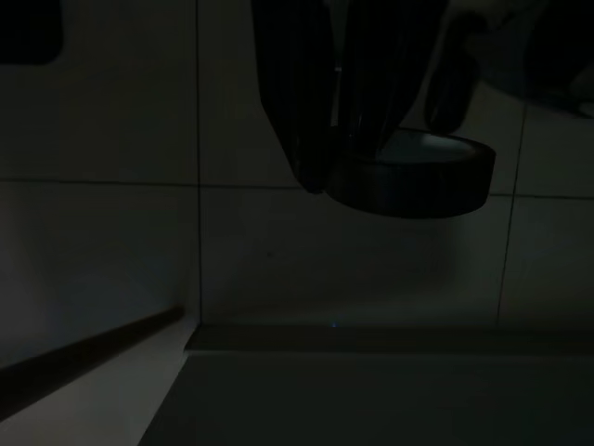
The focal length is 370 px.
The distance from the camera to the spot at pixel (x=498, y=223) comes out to 73.8 cm.
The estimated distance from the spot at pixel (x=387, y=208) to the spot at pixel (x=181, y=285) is 71.4 cm.
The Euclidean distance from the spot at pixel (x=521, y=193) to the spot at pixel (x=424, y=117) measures 25.0 cm.
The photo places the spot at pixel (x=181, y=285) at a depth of 74.2 cm.
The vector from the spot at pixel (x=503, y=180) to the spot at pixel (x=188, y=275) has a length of 65.4 cm.
